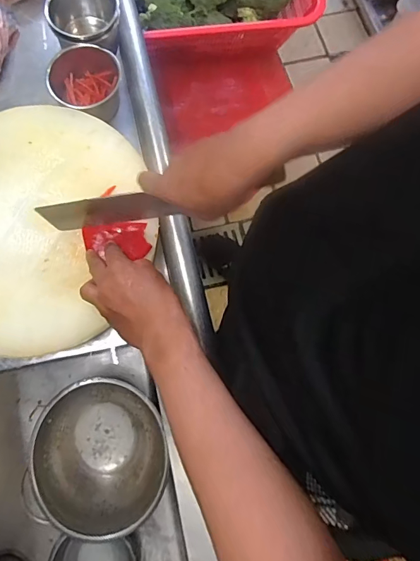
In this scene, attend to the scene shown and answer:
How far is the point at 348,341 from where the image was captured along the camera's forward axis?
1.997ft

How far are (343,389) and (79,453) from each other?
0.581m

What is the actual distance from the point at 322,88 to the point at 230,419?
303mm

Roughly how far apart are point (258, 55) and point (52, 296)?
2.532 ft

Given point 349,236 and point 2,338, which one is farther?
point 349,236

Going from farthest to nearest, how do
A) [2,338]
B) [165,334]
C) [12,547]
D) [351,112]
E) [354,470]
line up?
[12,547]
[354,470]
[2,338]
[165,334]
[351,112]

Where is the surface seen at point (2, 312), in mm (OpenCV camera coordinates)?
(-274, 38, 511)

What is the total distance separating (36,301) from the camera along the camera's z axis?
524 millimetres

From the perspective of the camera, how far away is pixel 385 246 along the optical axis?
1.985ft

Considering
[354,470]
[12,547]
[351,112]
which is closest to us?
[351,112]

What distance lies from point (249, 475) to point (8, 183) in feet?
1.501

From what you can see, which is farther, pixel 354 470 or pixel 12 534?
pixel 12 534

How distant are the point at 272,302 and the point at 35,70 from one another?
22.10 inches

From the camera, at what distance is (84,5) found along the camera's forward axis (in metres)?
0.598

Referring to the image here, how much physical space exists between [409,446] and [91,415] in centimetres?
61.0

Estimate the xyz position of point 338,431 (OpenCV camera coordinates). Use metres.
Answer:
(0.143, 0.163, 0.578)

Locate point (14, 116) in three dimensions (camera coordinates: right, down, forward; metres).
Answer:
(-0.298, -0.250, 0.530)

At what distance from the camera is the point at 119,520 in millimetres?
878

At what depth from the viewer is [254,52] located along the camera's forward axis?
912mm

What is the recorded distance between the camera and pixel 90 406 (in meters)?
0.926

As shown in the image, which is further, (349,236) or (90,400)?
(90,400)

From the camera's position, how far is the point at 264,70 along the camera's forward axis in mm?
938

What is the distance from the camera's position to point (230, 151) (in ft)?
1.227
